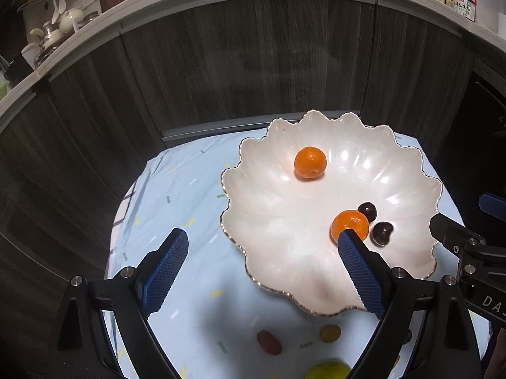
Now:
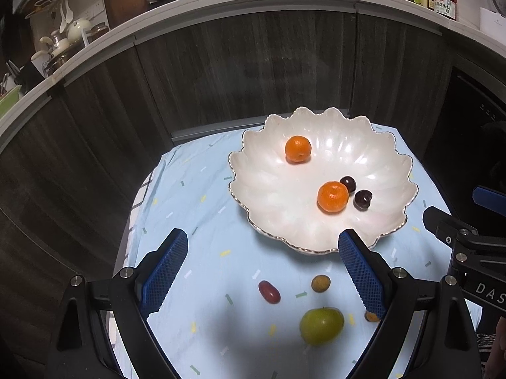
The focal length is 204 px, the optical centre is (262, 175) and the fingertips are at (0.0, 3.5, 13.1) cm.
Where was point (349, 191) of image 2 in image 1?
[369, 222]
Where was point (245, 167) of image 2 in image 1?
[242, 187]
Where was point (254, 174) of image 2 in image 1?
[253, 196]
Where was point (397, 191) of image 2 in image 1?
[422, 222]
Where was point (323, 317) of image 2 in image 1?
[331, 375]
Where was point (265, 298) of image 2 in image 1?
[265, 349]
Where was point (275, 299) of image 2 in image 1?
[275, 351]
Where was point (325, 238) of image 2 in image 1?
[339, 287]
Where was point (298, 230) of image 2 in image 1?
[307, 272]
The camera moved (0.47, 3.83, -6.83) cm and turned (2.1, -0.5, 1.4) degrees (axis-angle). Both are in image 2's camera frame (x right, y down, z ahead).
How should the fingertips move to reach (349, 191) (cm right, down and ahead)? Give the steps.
Match in image 1: (369, 222)
Lens distortion: too large to triangulate
Estimated depth ~ 29.6 cm
Right of the camera ~ 13.5 cm
Down from the camera ~ 2.6 cm
Offset = (right, down, depth) - fingertips = (13.5, 2.6, 29.6) - (0.0, 3.5, 13.1) = (13.5, -0.9, 16.5) cm
If I closed now, would that point be between the fingertips? no
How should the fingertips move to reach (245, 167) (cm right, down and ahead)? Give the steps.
Match in image 1: (242, 187)
Lens distortion: small
Without the rotation = (242, 187) rotated by (-2.1, 0.5, -1.4) degrees = (244, 195)
Parallax in y = 195 - 167 = 28 px
Pixels from centre = 195 - 175 = 20 px
Depth = (focal length * move down - pixels from centre * move ahead) / parallax = (204 * 3.83 - 20 * (-6.83)) / 28 = (781.32 - (-136.6)) / 28 = 917.92 / 28 = 32.8 cm
Right of the camera = (x - centre x) * depth / focal length = (245 - 262) * 32.8 / 204 = -2.7 cm
Down from the camera = (y - centre y) * depth / focal length = (167 - 175) * 32.8 / 204 = -1.3 cm
Offset = (right, down, depth) - fingertips = (-2.7, -1.3, 32.8) - (0.0, 3.5, 13.1) = (-2.7, -4.8, 19.7) cm
If I closed now, would that point be between the fingertips? no
